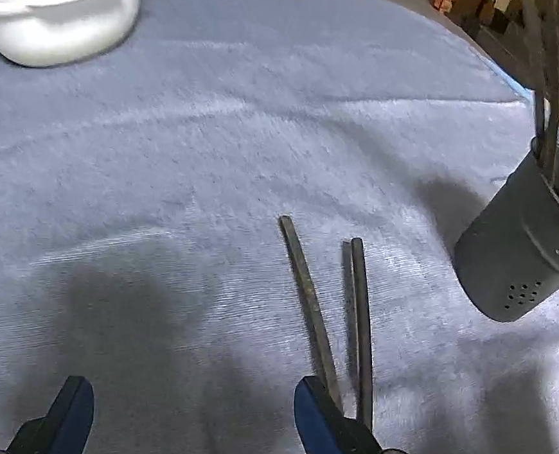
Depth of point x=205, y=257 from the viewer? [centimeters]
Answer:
21.2 cm
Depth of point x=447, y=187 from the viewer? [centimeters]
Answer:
30.1 cm
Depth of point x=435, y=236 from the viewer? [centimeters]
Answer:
26.3 cm
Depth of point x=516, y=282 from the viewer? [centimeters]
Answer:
20.7 cm
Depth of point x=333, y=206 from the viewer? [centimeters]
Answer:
25.6 cm
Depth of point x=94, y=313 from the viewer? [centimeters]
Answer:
17.8 cm
